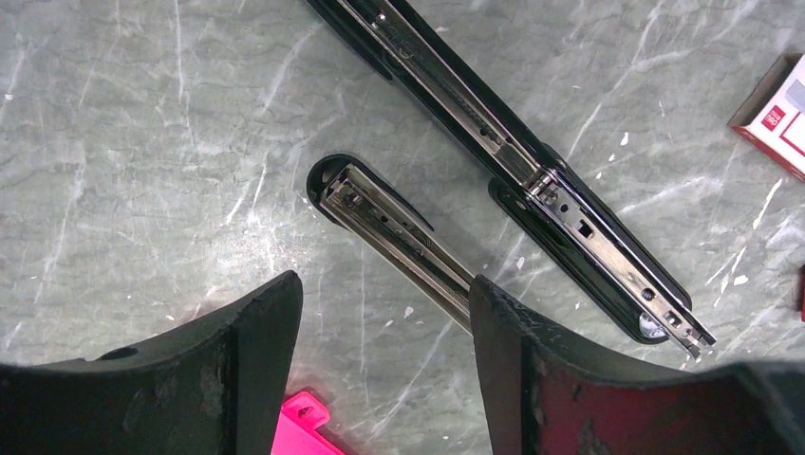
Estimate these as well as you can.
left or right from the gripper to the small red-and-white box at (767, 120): right
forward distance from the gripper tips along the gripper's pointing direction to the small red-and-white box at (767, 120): 89 millimeters
